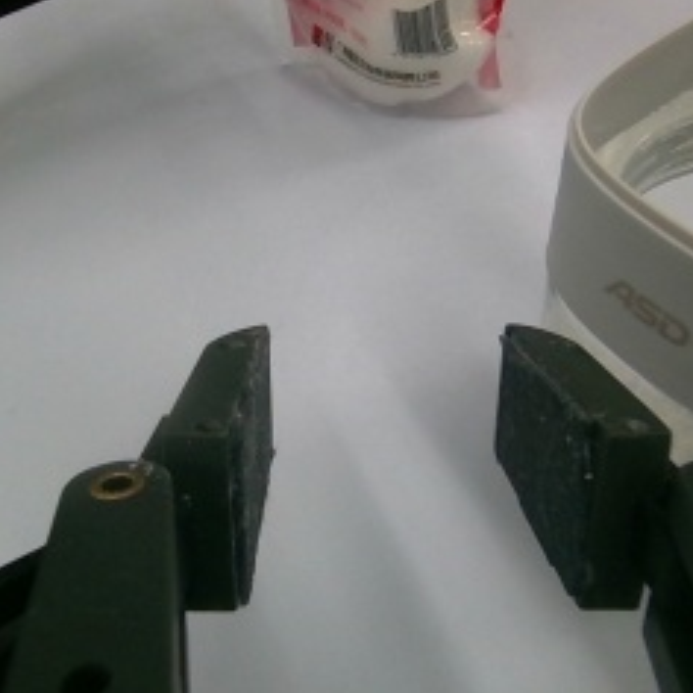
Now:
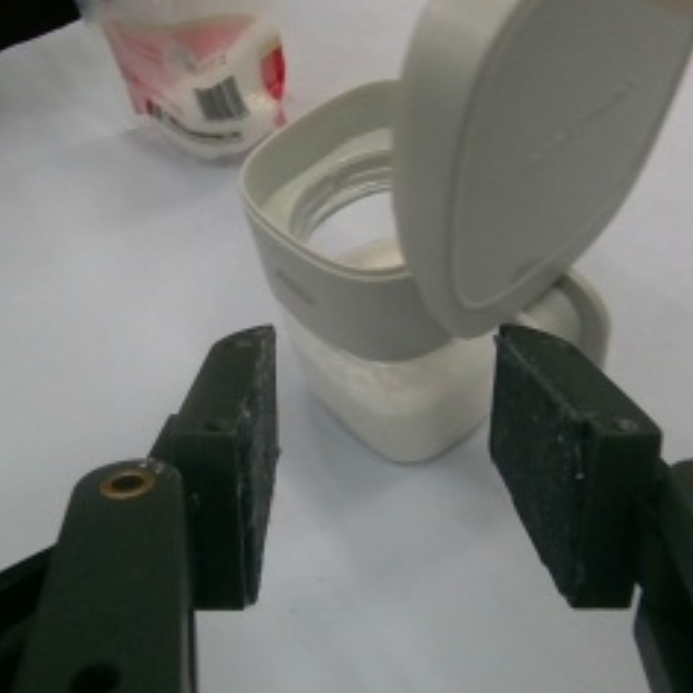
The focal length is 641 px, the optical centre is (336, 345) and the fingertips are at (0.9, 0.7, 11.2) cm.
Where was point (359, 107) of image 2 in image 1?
out of view
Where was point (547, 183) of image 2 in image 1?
out of view
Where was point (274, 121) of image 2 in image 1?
[483, 62]
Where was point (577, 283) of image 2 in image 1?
out of view
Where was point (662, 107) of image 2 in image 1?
out of view
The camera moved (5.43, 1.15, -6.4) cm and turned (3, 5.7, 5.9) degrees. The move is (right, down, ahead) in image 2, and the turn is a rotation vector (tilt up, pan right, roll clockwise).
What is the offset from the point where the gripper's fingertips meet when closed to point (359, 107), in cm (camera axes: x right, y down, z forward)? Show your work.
Match in image 1: out of view, so can't triangulate
Depth: about 20.3 cm
Right of the camera = (x - centre x) * depth / focal length = (359 - 336) * 20.3 / 641 = 0.7 cm
Down from the camera = (y - centre y) * depth / focal length = (107 - 345) * 20.3 / 641 = -7.5 cm
From the fingertips = (right, down, depth) - fingertips = (0.7, -7.5, 20.3) - (0.9, 0.7, 11.2) = (-0.2, -8.2, 9.1) cm
Is that point where the fingertips would close? no
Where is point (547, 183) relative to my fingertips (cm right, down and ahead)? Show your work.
Match in image 1: out of view, so can't triangulate
Depth: about 12.0 cm
Right of the camera = (x - centre x) * depth / focal length = (547 - 336) * 12.0 / 641 = 4.0 cm
Down from the camera = (y - centre y) * depth / focal length = (183 - 345) * 12.0 / 641 = -3.0 cm
From the fingertips = (right, down, depth) - fingertips = (4.0, -3.0, 12.0) - (0.9, 0.7, 11.2) = (3.1, -3.7, 0.8) cm
Is that point where the fingertips would close? no
